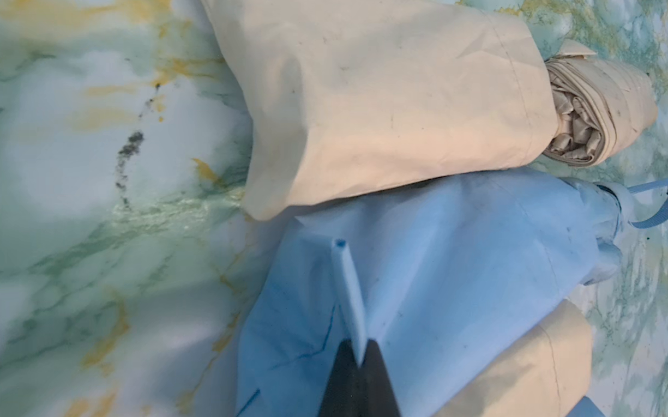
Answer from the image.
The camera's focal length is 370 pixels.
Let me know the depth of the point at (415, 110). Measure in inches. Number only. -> 4.5
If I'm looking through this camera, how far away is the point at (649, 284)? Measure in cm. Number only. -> 38.2
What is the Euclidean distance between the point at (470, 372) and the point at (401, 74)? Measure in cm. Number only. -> 9.0
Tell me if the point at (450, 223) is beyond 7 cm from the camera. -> Yes
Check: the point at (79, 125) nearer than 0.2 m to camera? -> Yes
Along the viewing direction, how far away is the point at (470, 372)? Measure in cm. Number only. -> 11.8
